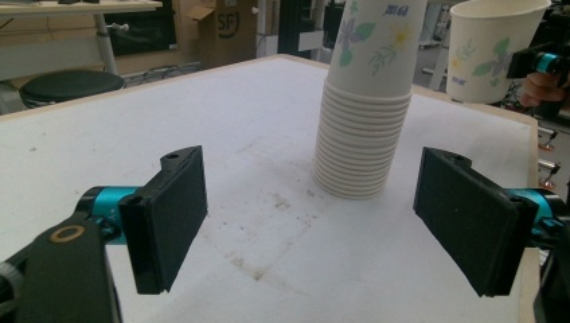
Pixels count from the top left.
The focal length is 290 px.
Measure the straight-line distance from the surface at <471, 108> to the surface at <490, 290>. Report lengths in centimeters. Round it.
53 cm
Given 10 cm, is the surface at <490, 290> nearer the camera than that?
yes
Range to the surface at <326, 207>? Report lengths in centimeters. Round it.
25 cm
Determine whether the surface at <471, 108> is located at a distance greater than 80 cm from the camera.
no
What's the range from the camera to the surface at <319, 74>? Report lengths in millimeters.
601 mm
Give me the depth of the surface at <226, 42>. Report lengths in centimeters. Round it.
248 cm
